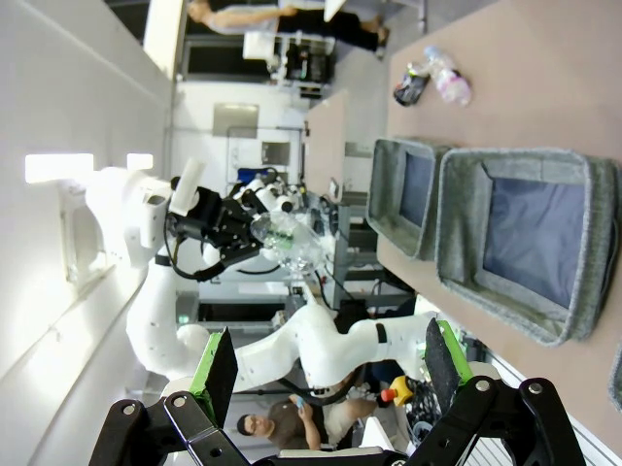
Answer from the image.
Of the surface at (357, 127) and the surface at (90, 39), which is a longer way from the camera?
the surface at (357, 127)
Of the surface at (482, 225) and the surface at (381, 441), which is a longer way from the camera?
the surface at (381, 441)
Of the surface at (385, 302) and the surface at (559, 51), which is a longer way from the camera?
the surface at (385, 302)
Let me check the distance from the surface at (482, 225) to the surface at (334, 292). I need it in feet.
4.9ft
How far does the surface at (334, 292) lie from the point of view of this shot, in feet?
6.6ft
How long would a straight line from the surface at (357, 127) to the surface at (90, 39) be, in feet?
9.2ft
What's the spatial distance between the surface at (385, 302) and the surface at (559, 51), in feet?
6.8ft
